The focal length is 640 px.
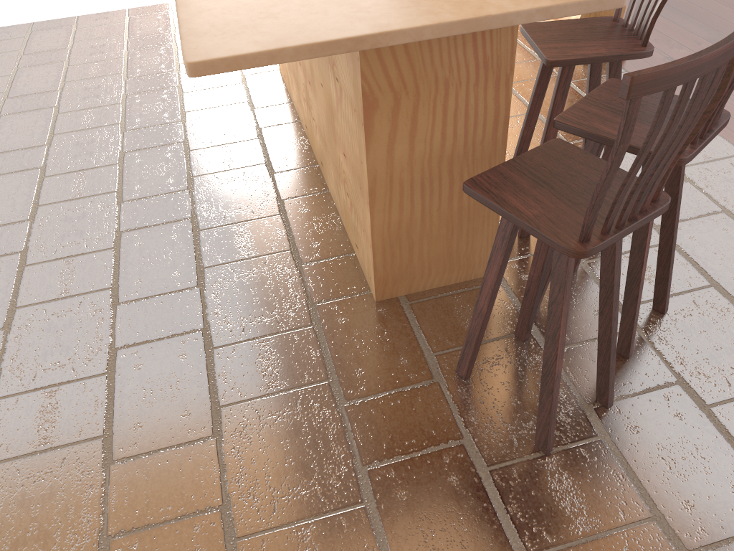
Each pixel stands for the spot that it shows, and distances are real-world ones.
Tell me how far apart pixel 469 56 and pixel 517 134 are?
1667 millimetres

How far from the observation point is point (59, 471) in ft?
7.05

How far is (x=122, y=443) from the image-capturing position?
2.22 m

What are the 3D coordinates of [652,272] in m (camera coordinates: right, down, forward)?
(1.22, -0.01, 2.72)

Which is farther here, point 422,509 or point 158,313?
point 158,313

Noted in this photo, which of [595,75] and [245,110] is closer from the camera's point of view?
[595,75]

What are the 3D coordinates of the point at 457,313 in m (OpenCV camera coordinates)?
(0.37, 0.16, 2.60)

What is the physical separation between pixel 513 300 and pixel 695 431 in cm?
83

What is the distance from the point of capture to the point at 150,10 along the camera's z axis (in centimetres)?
567

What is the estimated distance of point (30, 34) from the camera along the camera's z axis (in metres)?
5.38

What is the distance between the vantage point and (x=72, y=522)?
2007mm

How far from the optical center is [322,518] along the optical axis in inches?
77.6

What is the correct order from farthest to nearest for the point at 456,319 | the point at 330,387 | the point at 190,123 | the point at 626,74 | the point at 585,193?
the point at 190,123 > the point at 456,319 > the point at 330,387 > the point at 585,193 > the point at 626,74

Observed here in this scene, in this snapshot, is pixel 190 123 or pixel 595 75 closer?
pixel 595 75

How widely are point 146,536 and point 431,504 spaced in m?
0.89

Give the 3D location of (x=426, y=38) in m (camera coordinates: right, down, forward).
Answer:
(0.15, -0.61, 1.64)

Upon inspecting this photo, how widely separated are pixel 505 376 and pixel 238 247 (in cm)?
140

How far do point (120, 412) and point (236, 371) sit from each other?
0.44 metres

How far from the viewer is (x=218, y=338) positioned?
2574mm

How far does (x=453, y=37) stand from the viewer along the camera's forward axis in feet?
6.66

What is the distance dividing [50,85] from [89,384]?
3.04 m

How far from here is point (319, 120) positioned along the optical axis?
124 inches

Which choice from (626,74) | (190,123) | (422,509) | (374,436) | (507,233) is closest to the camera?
(626,74)
